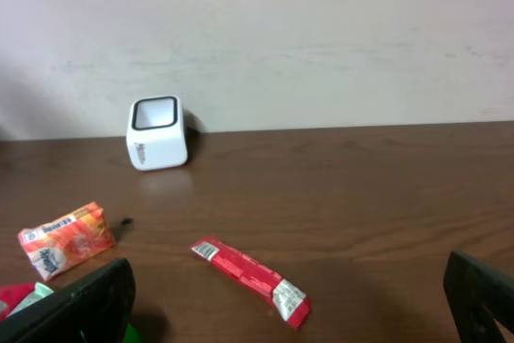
Query: Which has less clearance from the photo's top edge, the red stick packet seen at (234, 263) or the white barcode scanner? Return JSON.
Result: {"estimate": "the white barcode scanner"}
Query: From the camera's perspective, if the gripper moves sideways to knock the red stick packet seen at (234, 263) aside, is the gripper side closest to the red stick packet seen at (234, 263) its right or left? Return JSON.
Result: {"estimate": "left"}
Query: In a left-to-right mirrored copy of this picture, which half holds the white barcode scanner: right or left? Return JSON.
Result: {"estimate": "right"}
Query: Would the white barcode scanner have to shift left in the image to move horizontally toward the red stick packet seen at (234, 263)? Return JSON.
Result: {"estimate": "no"}
Query: If a background remover erased everything farther away than the nearer of the red stick packet seen at (234, 263) and the white barcode scanner, would the red stick packet seen at (234, 263) be erased? Return JSON.
Result: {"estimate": "no"}
Query: Would the white barcode scanner lead if the red stick packet seen at (234, 263) and the white barcode scanner got reeled in toward the camera together? Return JSON.
Result: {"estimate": "no"}
